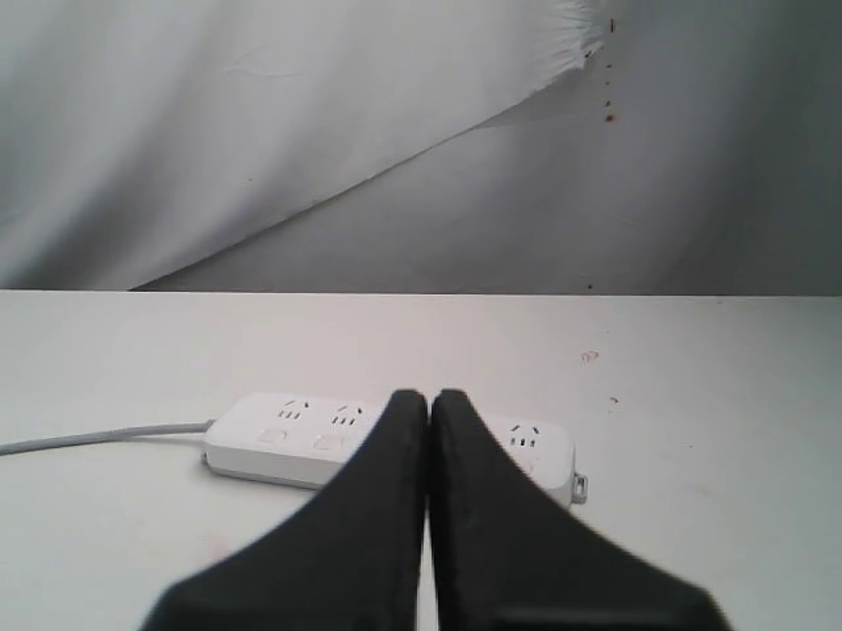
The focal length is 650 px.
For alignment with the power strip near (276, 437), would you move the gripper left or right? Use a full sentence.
To grasp the power strip near (276, 437), the jaws have to slide left.
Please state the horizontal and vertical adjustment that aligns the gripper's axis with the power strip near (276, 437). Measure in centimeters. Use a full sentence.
Aligning the claw with the power strip near (276, 437) in gripper coordinates takes 9.5 centimeters left and 17.3 centimeters down.
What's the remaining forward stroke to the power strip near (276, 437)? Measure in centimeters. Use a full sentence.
To be level with the power strip near (276, 437), the gripper must still advance 27.6 centimeters.
